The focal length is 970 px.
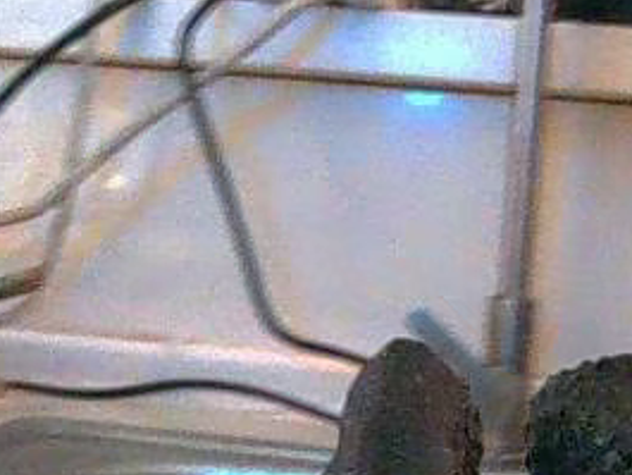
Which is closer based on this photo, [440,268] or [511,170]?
[511,170]

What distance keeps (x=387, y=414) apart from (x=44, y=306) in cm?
53.9

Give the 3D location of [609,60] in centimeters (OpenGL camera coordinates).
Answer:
(15.4, 9.3, -49.6)

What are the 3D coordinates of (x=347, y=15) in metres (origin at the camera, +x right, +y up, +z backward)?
(0.018, 0.119, -0.530)

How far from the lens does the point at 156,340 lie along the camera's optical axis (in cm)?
58.5

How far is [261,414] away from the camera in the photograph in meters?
0.55

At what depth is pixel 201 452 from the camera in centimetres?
49.5

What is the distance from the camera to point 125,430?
0.52 metres

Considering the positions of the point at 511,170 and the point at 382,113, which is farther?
the point at 382,113

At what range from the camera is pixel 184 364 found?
57.3 centimetres

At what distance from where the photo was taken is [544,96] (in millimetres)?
516

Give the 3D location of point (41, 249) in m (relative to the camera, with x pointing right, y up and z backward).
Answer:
(-0.155, -0.008, -0.574)

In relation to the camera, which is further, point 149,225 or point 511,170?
point 149,225

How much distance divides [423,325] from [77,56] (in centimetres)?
24.2

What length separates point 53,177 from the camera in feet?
1.87

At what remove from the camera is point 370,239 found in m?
0.55

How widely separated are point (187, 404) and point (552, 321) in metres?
0.22

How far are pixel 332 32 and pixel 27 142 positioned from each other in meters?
0.19

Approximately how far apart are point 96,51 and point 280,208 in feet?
0.42

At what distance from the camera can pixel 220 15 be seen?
53.4 centimetres

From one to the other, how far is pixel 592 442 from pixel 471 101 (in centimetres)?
46.9
